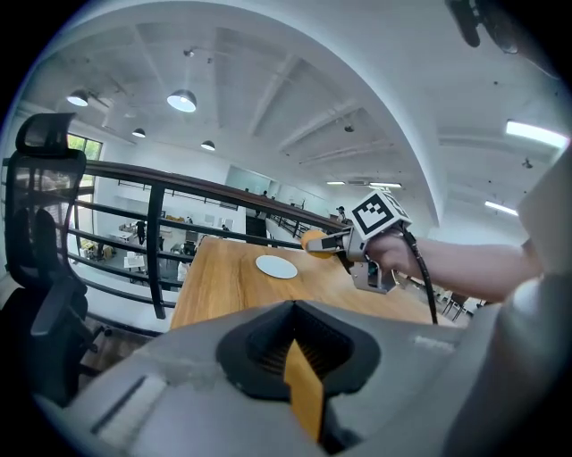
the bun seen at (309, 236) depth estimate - 31.1 cm.
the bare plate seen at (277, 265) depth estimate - 48.6 cm.
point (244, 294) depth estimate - 29.5 cm.
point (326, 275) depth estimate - 55.0 cm.
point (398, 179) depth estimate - 371.6 cm.
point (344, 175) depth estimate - 527.3 cm.
